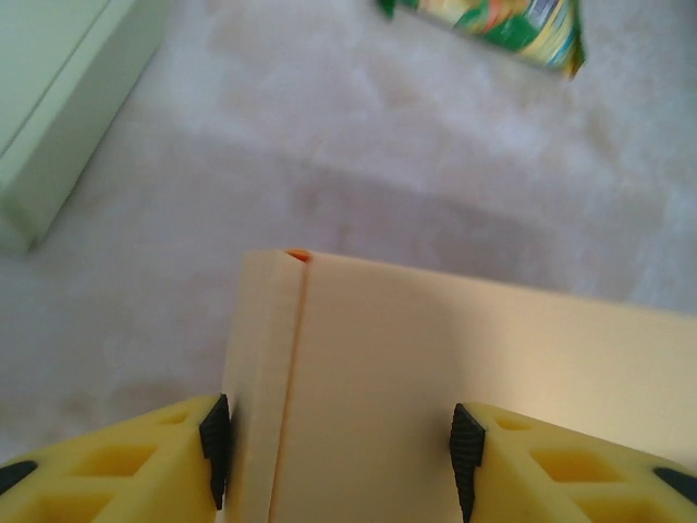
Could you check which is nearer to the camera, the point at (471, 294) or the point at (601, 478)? Pretty sure it's the point at (601, 478).
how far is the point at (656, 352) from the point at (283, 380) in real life About 11.9 cm, straight-line.
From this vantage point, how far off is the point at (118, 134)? I'd estimate 16.5 cm.
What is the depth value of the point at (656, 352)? The point at (656, 352) sits about 13.1 cm away.
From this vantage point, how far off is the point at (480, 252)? It's 22.3 cm away.
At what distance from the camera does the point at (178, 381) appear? It's 15.1 cm away.
